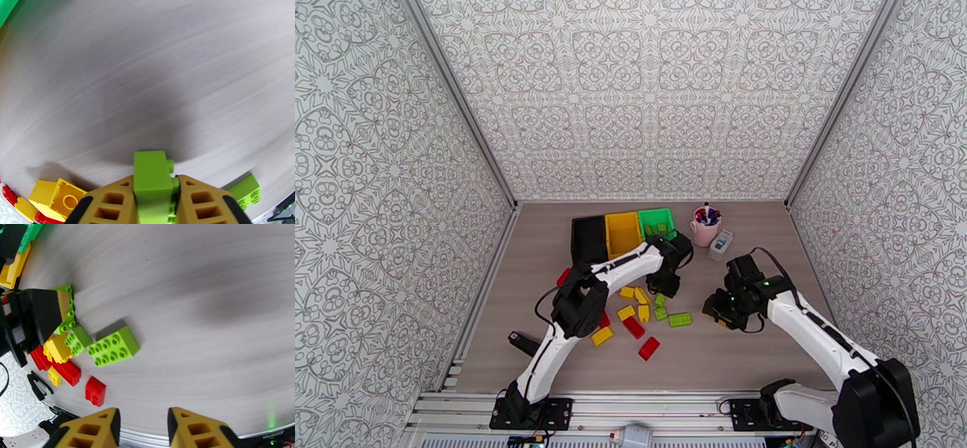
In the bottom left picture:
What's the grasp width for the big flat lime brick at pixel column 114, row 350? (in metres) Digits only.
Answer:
0.032
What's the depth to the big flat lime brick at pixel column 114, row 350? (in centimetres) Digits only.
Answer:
17.0
